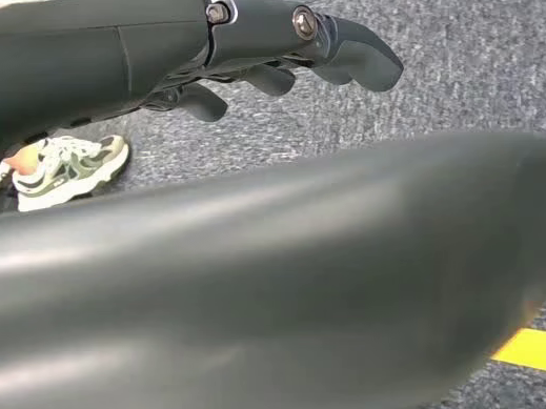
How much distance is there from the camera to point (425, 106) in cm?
57.6

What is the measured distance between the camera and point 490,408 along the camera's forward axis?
0.47m

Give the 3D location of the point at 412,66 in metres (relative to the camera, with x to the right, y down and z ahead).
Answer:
(0.185, -0.182, 0.595)

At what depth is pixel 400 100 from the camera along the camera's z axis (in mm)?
597

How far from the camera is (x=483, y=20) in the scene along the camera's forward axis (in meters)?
0.56

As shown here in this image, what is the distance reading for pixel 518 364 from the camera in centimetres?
46.5

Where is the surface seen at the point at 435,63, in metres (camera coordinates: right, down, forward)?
(0.210, -0.183, 0.583)

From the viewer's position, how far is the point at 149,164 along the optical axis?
0.79m

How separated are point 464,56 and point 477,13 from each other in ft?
0.20

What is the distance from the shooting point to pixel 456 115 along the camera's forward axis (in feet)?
1.82

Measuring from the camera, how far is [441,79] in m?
0.57

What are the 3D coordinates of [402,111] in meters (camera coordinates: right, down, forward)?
(0.169, -0.121, 0.590)

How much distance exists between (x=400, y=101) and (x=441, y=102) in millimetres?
53

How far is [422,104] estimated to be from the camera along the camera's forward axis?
57.8 cm
